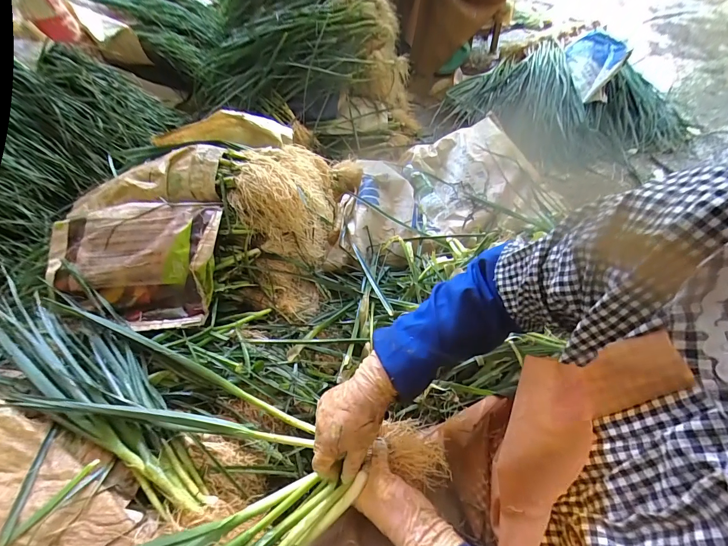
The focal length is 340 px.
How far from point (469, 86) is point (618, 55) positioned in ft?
2.102

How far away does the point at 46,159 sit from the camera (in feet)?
3.493

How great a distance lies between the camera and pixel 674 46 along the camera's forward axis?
183.1 centimetres

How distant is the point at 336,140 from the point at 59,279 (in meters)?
0.977

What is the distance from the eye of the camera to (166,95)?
149.3 cm

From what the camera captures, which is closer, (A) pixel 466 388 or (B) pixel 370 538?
(B) pixel 370 538

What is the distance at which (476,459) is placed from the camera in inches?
16.50

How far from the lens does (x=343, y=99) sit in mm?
1242

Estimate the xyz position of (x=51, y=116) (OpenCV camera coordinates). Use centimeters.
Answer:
(-100.7, -50.5, 108.7)

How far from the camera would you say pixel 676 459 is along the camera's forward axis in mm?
194

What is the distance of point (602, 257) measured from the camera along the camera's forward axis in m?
0.268

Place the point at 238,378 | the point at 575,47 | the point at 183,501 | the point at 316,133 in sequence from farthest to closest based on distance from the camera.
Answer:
the point at 575,47
the point at 316,133
the point at 238,378
the point at 183,501

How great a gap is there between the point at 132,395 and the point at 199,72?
136.4 centimetres

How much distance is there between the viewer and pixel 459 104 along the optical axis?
59.16 inches

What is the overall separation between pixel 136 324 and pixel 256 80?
3.181 feet

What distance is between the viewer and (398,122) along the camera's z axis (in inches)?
55.57

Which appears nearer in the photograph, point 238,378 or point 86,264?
point 238,378

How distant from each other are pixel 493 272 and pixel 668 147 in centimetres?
153.7

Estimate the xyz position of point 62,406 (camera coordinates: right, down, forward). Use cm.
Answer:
(-45.3, 20.0, 50.7)

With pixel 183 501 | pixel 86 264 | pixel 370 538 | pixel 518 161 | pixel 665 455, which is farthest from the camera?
pixel 518 161

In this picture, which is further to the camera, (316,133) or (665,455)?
(316,133)

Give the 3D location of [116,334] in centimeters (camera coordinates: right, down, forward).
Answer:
(-47.3, 11.8, 64.5)

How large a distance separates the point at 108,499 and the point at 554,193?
1.379m
